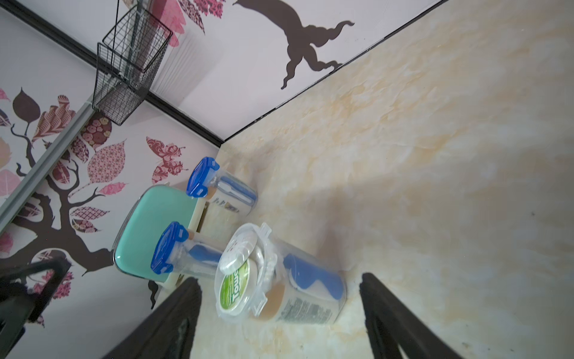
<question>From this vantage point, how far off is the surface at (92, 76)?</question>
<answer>The camera is 693 millimetres from the surface at (92, 76).</answer>
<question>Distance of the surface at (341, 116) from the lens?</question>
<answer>It's roughly 414 millimetres from the lens.</answer>
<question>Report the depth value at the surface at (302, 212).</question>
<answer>372 millimetres.</answer>
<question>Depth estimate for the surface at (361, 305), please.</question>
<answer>Somewhere near 236 millimetres.</answer>
